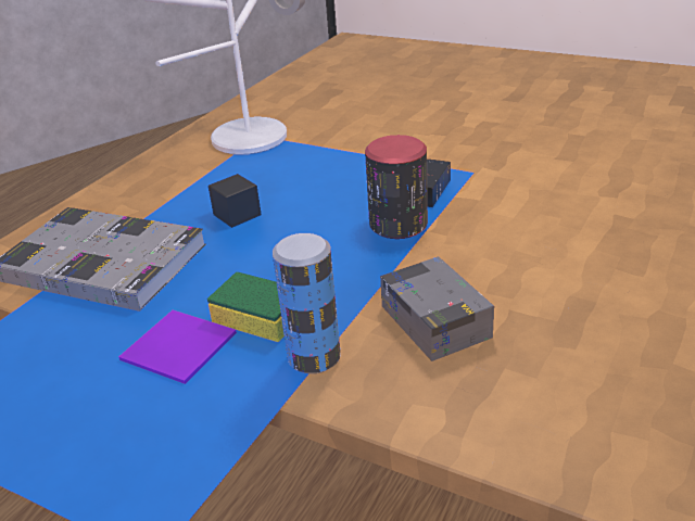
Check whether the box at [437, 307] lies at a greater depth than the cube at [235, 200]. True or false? false
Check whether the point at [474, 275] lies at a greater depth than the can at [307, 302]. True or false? true
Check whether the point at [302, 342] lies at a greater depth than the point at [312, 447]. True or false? false
